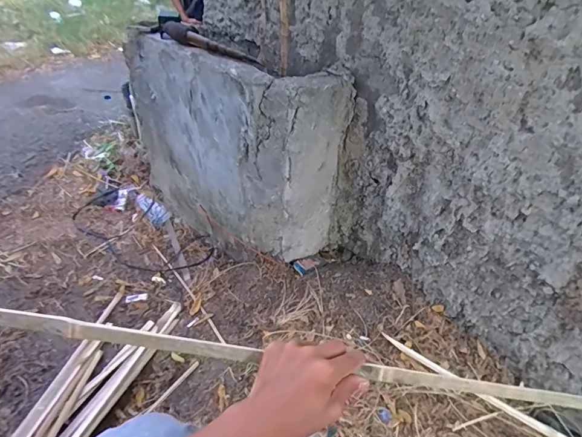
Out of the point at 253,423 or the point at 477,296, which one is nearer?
the point at 253,423

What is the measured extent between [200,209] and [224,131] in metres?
0.37

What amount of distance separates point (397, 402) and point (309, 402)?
0.62m

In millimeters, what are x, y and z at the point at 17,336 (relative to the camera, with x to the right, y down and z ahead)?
(-710, 306, 1050)

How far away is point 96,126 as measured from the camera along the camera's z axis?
181.6 centimetres

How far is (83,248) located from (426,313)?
3.591 feet

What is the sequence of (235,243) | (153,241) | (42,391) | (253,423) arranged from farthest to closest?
(153,241)
(235,243)
(42,391)
(253,423)

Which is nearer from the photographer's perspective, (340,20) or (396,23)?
(396,23)

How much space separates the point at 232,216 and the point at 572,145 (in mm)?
844

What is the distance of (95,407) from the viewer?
914mm

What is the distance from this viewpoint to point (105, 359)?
993 millimetres

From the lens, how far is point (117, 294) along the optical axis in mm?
1157

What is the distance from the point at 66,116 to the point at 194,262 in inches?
48.44

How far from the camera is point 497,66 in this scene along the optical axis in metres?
0.72

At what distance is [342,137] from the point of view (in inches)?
40.76

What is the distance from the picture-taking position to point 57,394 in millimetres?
929

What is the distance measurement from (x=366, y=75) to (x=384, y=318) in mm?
634

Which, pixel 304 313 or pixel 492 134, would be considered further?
pixel 304 313

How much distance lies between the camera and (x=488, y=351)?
3.199ft

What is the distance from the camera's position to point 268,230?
3.521ft

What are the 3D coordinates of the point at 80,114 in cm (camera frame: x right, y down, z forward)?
(-104.3, -51.8, 198.5)

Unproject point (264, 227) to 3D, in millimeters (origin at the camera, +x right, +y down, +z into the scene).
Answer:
(-72, 26, 1075)

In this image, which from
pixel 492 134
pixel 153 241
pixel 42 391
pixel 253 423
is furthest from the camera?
pixel 153 241
